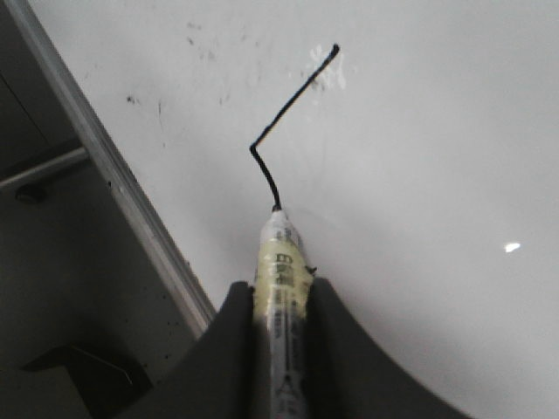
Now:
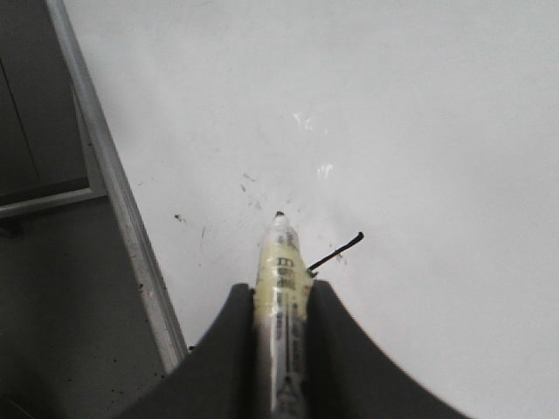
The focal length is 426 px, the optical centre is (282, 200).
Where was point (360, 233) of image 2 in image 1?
[334, 46]
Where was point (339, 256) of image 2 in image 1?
[314, 83]
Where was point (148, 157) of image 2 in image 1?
[87, 41]
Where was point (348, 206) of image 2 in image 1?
[315, 17]
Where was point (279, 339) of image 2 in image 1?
moved
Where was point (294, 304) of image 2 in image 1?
moved
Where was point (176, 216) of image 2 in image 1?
[130, 98]
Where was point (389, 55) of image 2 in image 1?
out of view
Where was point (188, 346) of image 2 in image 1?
[172, 236]
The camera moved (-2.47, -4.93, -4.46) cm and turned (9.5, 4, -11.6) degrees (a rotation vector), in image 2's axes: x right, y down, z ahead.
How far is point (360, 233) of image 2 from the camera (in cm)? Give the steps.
Same point in image 1: (334, 46)
Lens distortion: small
Without the rotation = (334, 46) rotated by (-9.5, -4, 11.6) degrees = (324, 132)
Shift in y = 132 - 233 = -101 px
Pixels from centre = 132 - 200 = -68 px
Depth = (focal length · move down - pixels from centre · move ahead) / shift = (426 · (-4.93) - (-68) · (-4.46)) / (-101) = (-2100.18 - 303.28) / (-101) = -2403.46 / (-101) = 23.8 cm
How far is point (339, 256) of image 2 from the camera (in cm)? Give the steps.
Same point in image 1: (314, 83)
Lens distortion: small
Without the rotation = (314, 83) rotated by (-9.5, -4, 11.6) degrees = (299, 162)
Shift in y = 162 - 256 = -94 px
Pixels from centre = 162 - 200 = -38 px
Depth = (focal length · move down - pixels from centre · move ahead) / shift = (426 · (-4.93) - (-38) · (-4.46)) / (-94) = (-2100.18 - 169.48) / (-94) = -2269.66 / (-94) = 24.1 cm
